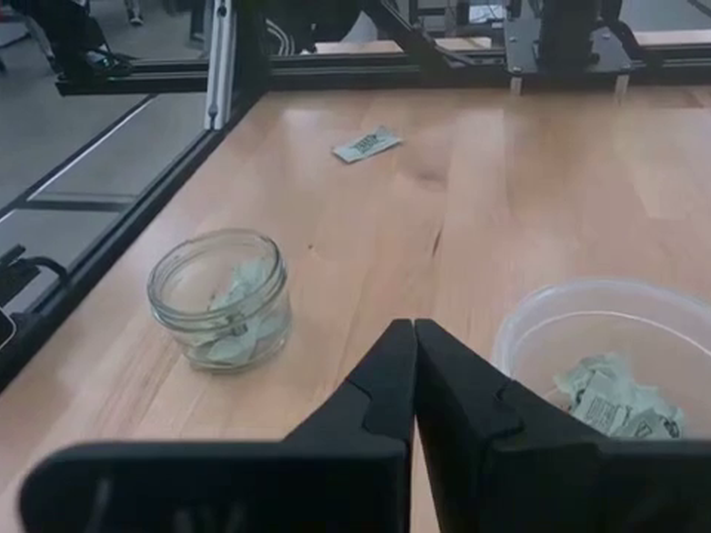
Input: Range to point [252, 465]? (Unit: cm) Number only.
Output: 3.5
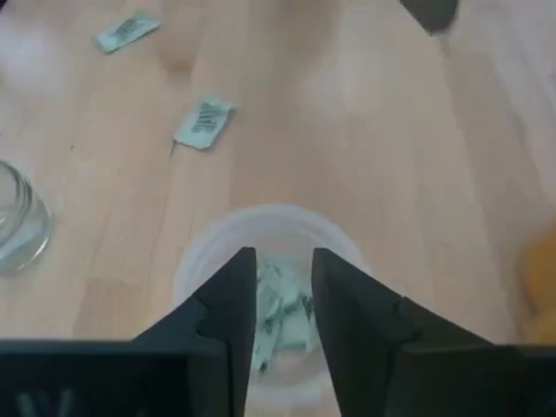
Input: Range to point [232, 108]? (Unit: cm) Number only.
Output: 32.3
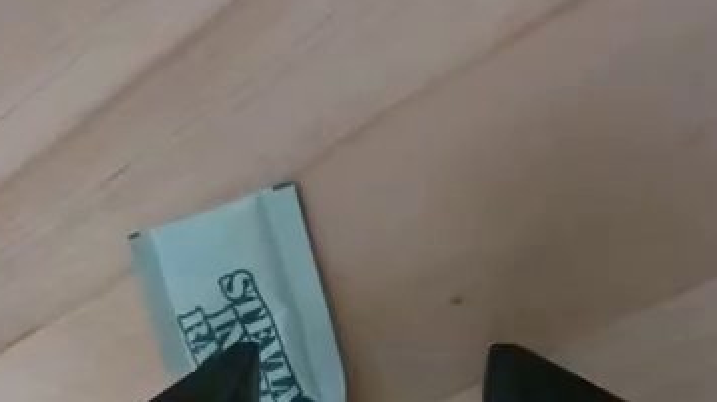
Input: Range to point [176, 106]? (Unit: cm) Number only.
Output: 12.6
